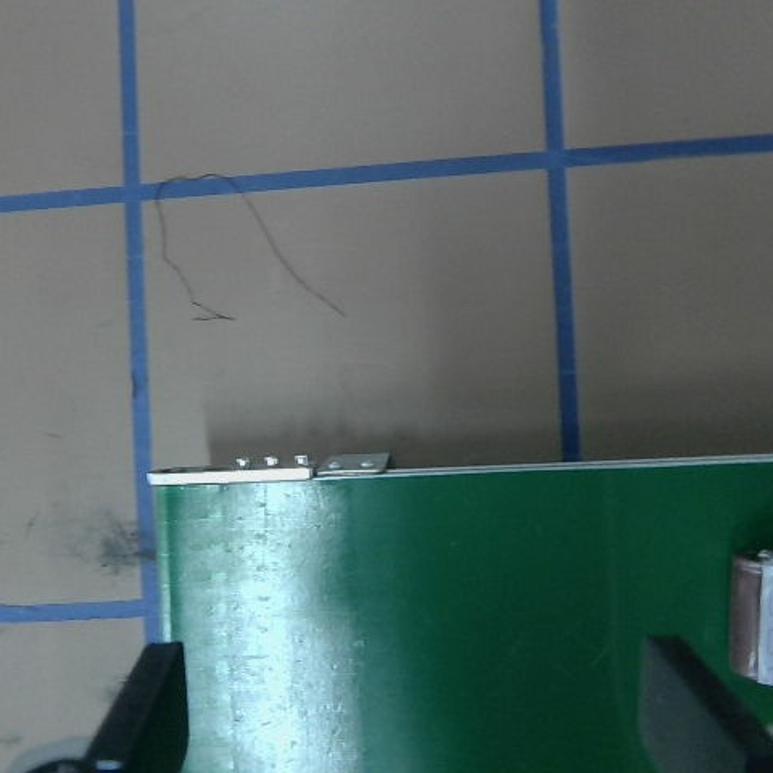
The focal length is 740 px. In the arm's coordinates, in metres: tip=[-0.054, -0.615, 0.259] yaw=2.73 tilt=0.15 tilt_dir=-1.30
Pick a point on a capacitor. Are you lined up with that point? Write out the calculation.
Capacitor: pixel (768, 578)
Spot straight below the gripper: (415, 515)
Gap right in the picture ≈ 0.156 m
Gap up in the picture ≈ -0.027 m
Picture right, in the arm's axes = (cos(yaw), sin(yaw)) = (cos(2.73), sin(2.73)) = (-0.916, 0.400)
Picture up, in the arm's axes = (-sin(yaw), cos(yaw)) = (-0.400, -0.916)
Move = gap right * picture right + gap up * picture up = 0.156 * (-0.916, 0.400) + (-0.027) * (-0.400, -0.916) = (-0.132, 0.087) m
Goal = tip + move = (-0.054, -0.615) + (-0.132, 0.087) = (-0.186, -0.528) m
Distance to move = sqrt((-0.132)^2 + 0.087^2) = 0.158 m
Lined up (within 0.02 m)? 0.158 >= 0.02, so no
